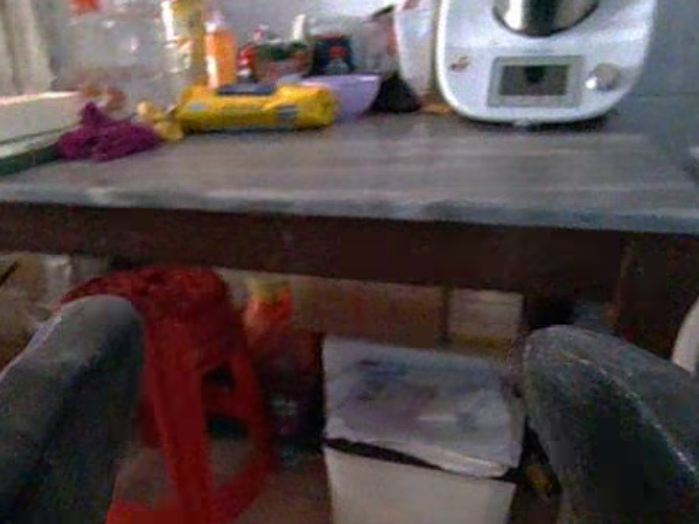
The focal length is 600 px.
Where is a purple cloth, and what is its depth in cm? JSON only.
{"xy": [107, 136], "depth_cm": 81.7}
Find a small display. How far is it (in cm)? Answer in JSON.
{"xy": [535, 82], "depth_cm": 83.8}
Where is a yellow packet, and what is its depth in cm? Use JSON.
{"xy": [254, 106], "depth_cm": 91.2}
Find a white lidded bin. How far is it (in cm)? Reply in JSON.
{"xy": [418, 449], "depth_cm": 93.2}
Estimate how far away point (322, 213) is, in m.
0.585
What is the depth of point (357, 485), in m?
1.010
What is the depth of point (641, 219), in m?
0.503
